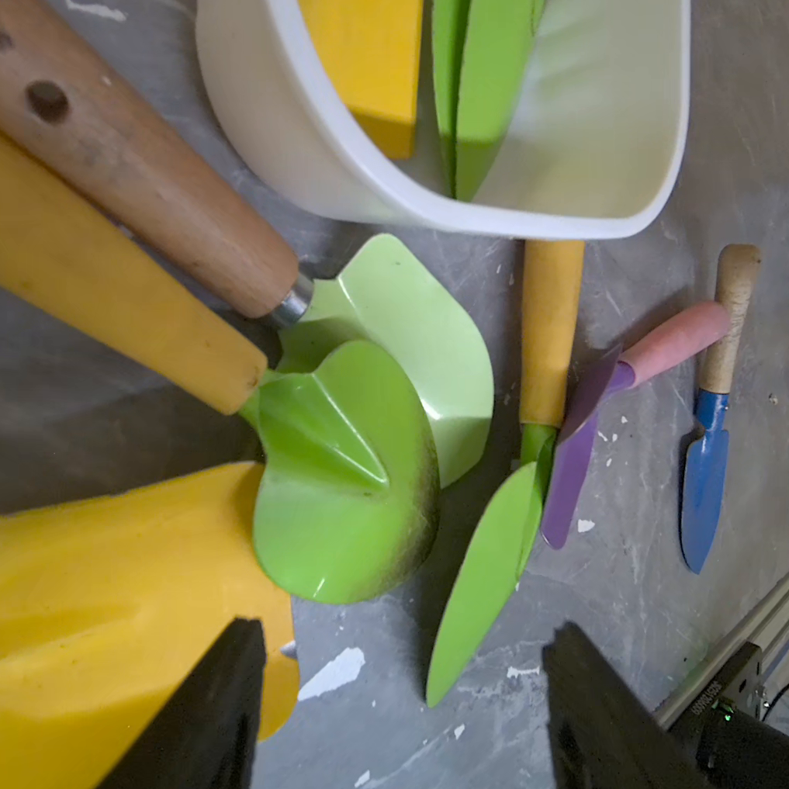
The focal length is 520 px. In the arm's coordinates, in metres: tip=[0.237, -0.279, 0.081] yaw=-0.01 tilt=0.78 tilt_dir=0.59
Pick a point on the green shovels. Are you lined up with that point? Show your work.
Green shovels: at (346, 485)
Where the gripper would land if lowered vertically: (270, 558)
Error right in the image ≈ 0.023 m
Error up in the image ≈ 0.014 m
Image right, in the arm's axes = (cos(yaw), sin(yaw)) = (cos(-0.01), sin(-0.01)) = (1.000, -0.010)
Image up, in the arm's axes = (-sin(yaw), cos(yaw)) = (0.010, 1.000)
Move = error right × image right + error up × image up = 0.023 × (1.000, -0.010) + 0.014 × (0.010, 1.000) = (0.023, 0.014) m
Target = tip + move = (0.237, -0.279) + (0.023, 0.014) = (0.260, -0.265) m
Distance to move = √(0.023² + 0.014²) = 0.027 m
Lined up (within 0.02 m)? 0.027 ≥ 0.02, so no
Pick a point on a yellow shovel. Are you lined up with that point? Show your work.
Yellow shovel: at (32, 630)
Where the gripper would land if lowered vertically: (270, 558)
Error right in the image ≈ -0.050 m
Error up in the image ≈ -0.008 m
Image right, in the arm's axes = (cos(yaw), sin(yaw)) = (cos(-0.01), sin(-0.01)) = (1.000, -0.010)
Image up, in the arm's axes = (-sin(yaw), cos(yaw)) = (0.010, 1.000)
Move = error right × image right + error up × image up = -0.050 × (1.000, -0.010) + (-0.008) × (0.010, 1.000) = (-0.050, -0.007) m
Target = tip + move = (0.237, -0.279) + (-0.050, -0.007) = (0.187, -0.286) m
Distance to move = √((-0.050)² + (-0.007)²) = 0.050 m
Lined up (within 0.02 m)? 0.050 ≥ 0.02, so no
